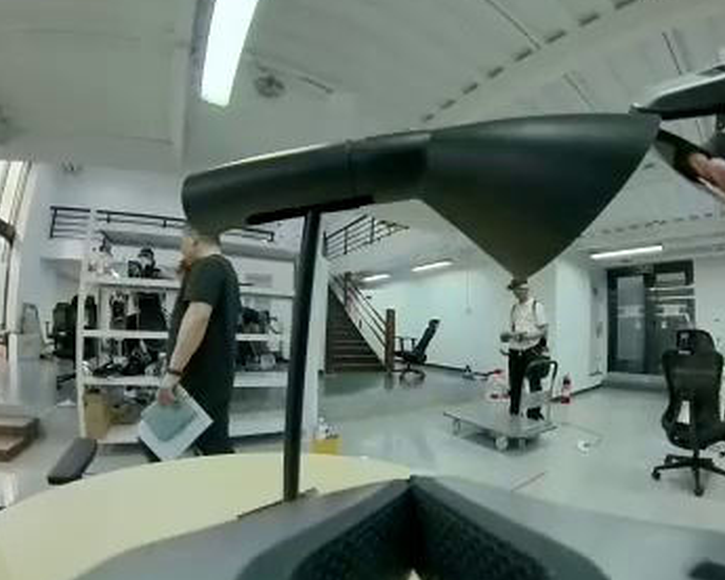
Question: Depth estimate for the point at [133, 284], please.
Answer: 240.9 cm

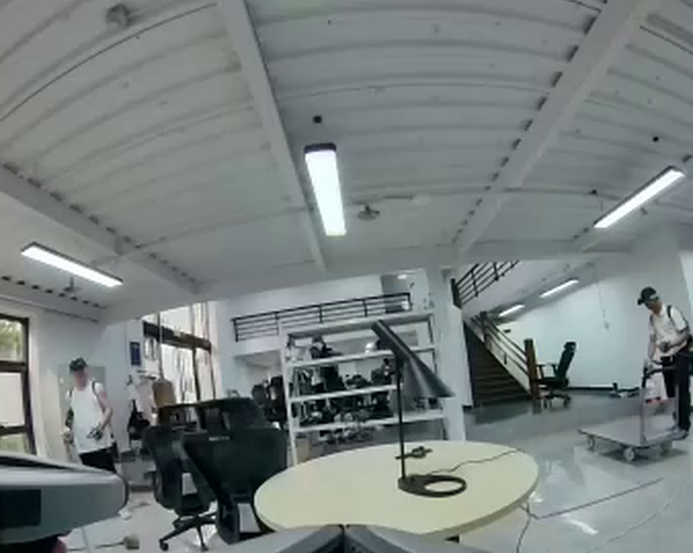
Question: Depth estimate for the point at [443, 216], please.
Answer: 372.0 cm

